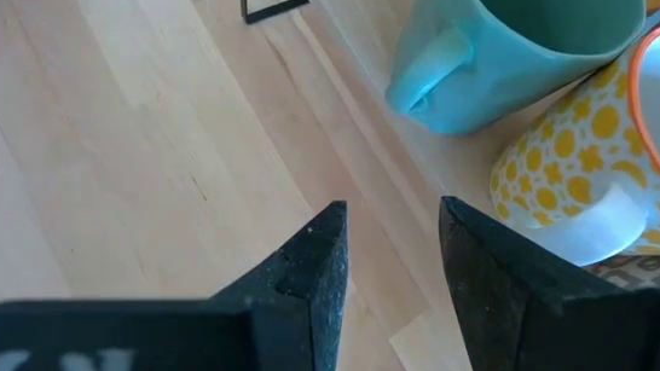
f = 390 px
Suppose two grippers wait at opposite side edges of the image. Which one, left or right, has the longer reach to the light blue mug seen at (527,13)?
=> left
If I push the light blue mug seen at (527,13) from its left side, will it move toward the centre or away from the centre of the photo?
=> away from the centre
